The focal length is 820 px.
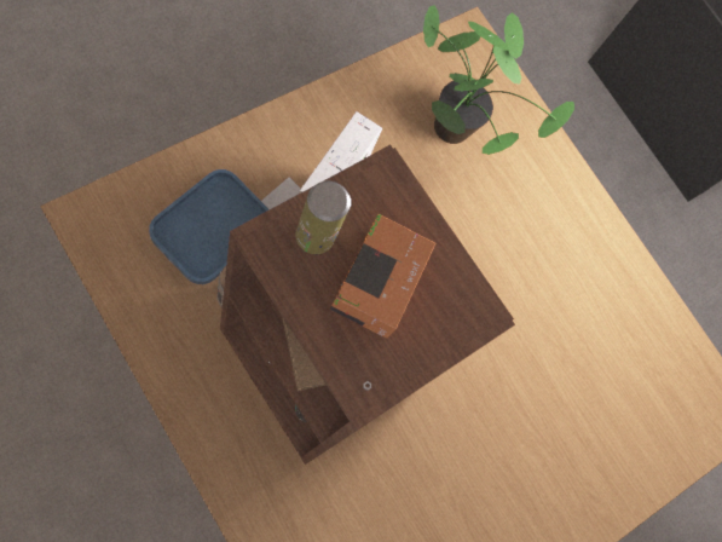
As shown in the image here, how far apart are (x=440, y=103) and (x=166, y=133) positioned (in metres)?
1.184

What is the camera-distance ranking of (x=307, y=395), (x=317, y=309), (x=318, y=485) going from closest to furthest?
(x=317, y=309), (x=307, y=395), (x=318, y=485)

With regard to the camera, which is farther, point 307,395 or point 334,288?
point 307,395

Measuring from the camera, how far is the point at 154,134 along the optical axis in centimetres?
249.9

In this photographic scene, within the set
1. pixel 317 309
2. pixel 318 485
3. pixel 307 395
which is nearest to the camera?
pixel 317 309

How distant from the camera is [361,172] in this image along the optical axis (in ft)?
3.831

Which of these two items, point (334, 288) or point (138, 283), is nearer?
point (334, 288)

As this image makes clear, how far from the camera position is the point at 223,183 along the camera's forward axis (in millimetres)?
1719

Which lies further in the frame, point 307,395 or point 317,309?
point 307,395

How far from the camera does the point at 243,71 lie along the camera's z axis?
8.595ft

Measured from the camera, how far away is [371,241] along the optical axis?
42.48 inches

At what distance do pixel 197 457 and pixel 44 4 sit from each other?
169.9 centimetres

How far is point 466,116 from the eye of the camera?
1.757m

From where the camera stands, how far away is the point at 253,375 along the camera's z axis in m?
1.598

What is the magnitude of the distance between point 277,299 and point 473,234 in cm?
80.2

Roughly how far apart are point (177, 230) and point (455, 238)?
2.352 ft

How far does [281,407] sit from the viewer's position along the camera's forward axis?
1.589m

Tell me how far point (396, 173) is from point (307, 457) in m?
0.603

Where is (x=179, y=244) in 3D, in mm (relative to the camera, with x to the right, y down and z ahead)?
(-366, -53, 1662)

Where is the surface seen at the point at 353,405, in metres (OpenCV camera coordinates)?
(-0.009, 0.174, 1.065)

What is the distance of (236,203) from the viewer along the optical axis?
1711mm

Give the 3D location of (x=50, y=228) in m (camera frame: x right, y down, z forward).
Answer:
(-0.890, -0.123, 2.353)

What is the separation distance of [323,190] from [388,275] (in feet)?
0.485
